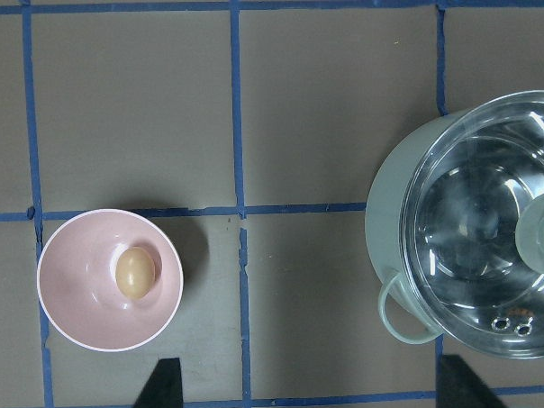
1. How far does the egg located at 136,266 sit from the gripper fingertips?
I estimate 34.5 cm.
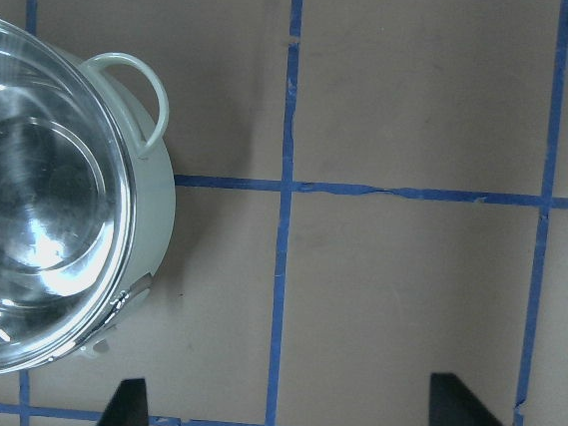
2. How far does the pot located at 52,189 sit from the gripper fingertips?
I estimate 31.2 cm.
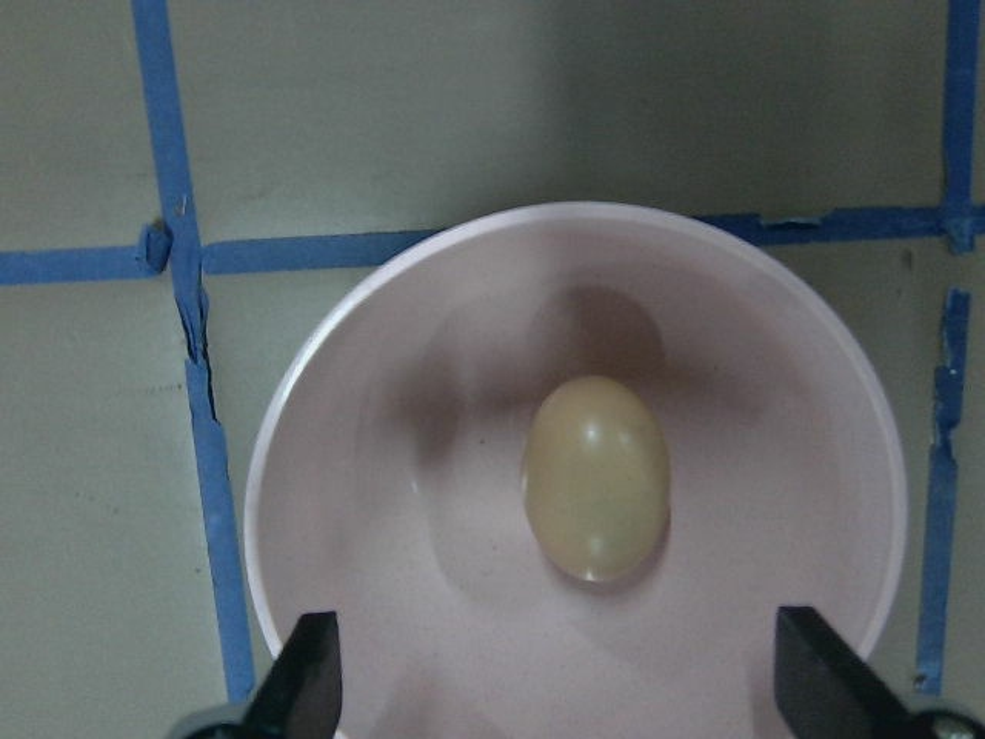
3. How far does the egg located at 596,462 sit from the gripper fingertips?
I estimate 4.7 cm.
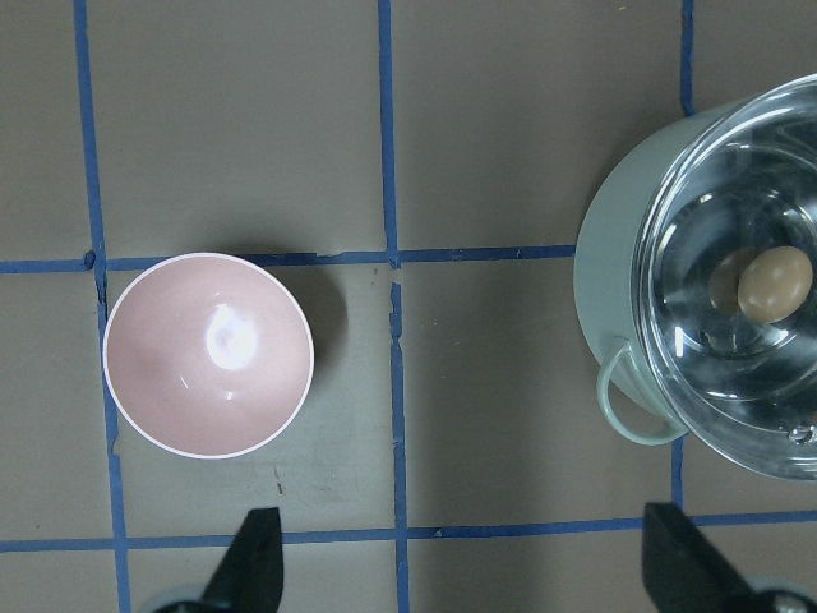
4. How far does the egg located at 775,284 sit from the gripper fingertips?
I estimate 35.8 cm.
